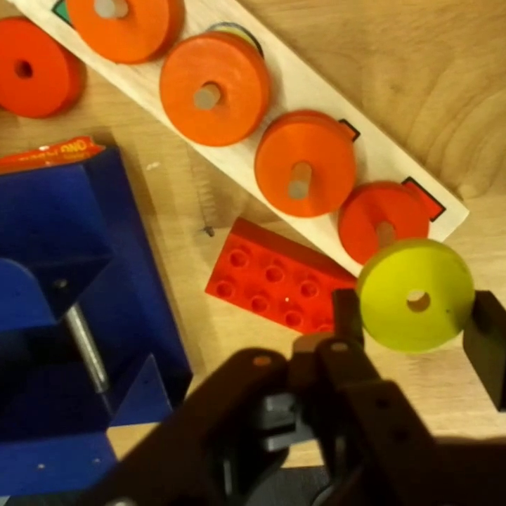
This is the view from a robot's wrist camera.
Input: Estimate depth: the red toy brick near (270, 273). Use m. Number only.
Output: 0.222
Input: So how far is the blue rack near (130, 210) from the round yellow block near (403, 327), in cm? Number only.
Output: 13.1
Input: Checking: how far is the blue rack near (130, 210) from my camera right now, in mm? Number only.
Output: 221
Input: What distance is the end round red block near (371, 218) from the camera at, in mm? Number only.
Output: 205
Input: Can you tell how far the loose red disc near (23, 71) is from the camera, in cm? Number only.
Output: 20.1
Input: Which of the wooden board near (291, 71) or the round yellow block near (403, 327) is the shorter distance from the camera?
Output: round yellow block
